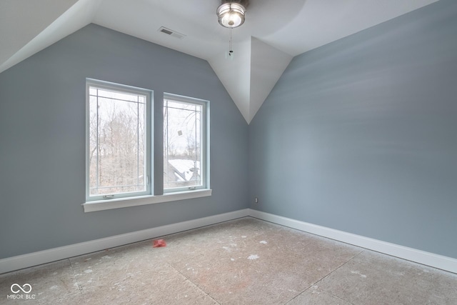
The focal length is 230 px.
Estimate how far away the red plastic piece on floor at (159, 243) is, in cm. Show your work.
Endpoints: (152, 244), (166, 242)
Real size ≈ 17.4 cm
Size in the image = √((166 − 152)² + (244 − 242)²) = 14 px
Distance from the camera = focal length × real size ÷ size in the image = 230 × 17.4 ÷ 14 = 285.9 cm
